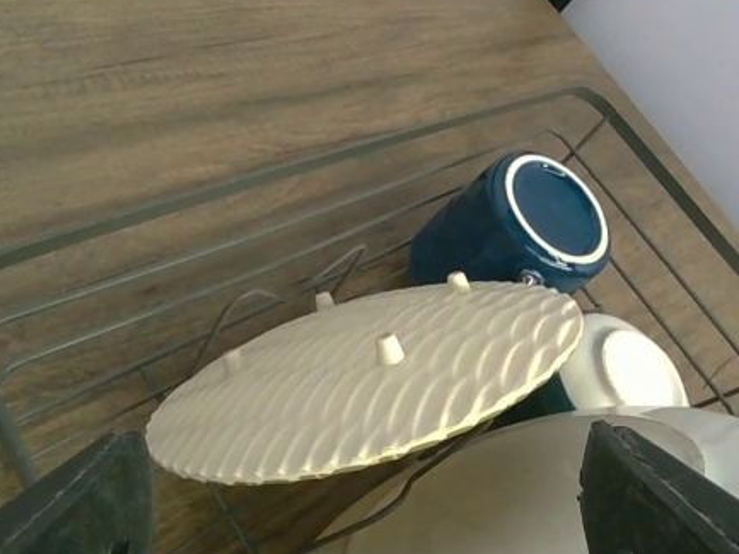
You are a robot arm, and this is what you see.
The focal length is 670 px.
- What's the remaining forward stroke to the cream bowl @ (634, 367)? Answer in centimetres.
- 21.9 centimetres.
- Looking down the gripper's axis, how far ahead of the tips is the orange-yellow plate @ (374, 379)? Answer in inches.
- 4.0 inches.
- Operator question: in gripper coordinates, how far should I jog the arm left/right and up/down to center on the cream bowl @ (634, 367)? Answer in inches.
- Right 5.6 inches; down 5.7 inches.
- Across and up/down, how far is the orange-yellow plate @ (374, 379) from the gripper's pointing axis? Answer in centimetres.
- Right 0.3 centimetres; down 6.2 centimetres.
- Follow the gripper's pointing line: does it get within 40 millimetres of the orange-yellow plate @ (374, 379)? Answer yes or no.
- No.
